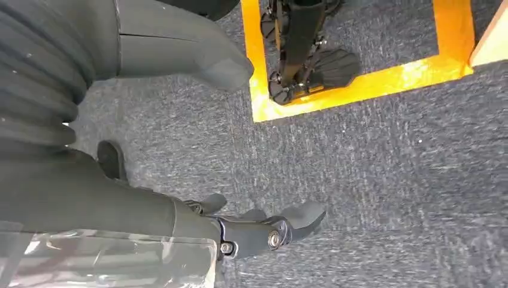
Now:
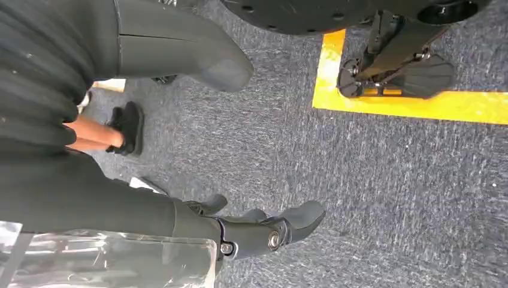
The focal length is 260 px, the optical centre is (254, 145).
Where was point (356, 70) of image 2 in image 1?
[279, 77]
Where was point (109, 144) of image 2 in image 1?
hidden
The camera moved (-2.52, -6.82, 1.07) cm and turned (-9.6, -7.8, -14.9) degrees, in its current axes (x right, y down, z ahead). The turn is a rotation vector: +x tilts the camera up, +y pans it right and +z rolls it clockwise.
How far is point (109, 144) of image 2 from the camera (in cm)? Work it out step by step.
Match in image 1: hidden, so can't triangulate
Estimated depth ~ 121.1 cm
